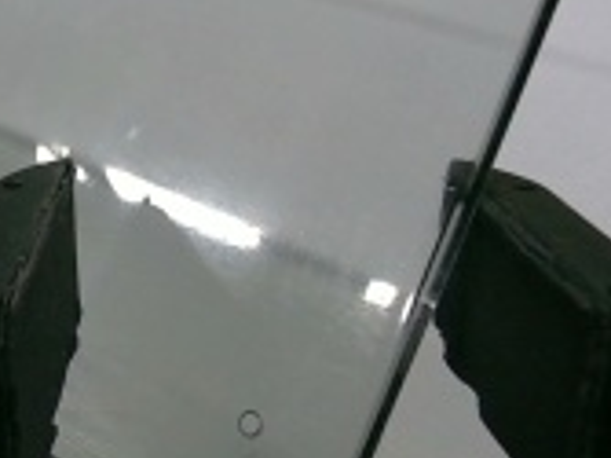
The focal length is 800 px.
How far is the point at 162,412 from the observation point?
0.157 metres

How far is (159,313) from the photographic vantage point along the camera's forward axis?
6.80 inches

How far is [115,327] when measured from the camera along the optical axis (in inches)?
6.66

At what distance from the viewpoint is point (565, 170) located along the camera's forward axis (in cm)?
20.8

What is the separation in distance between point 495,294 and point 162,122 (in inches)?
5.62

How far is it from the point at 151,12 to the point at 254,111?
0.203 ft

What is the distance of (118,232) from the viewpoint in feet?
0.618

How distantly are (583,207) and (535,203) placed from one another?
11.1 centimetres

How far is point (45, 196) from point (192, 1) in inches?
7.19

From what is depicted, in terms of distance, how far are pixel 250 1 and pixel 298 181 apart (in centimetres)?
8.6

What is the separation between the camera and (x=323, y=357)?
167 mm

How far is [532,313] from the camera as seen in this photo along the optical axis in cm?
8.5

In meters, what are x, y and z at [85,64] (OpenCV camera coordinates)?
(-0.067, -0.050, 0.234)

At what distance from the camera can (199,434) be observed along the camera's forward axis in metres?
0.154

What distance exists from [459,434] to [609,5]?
0.532 feet

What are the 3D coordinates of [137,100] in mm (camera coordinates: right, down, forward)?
(-48, -37, 223)

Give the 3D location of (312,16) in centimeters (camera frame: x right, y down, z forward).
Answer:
(0.2, -6.8, 25.3)

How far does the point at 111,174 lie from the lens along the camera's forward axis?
0.201m
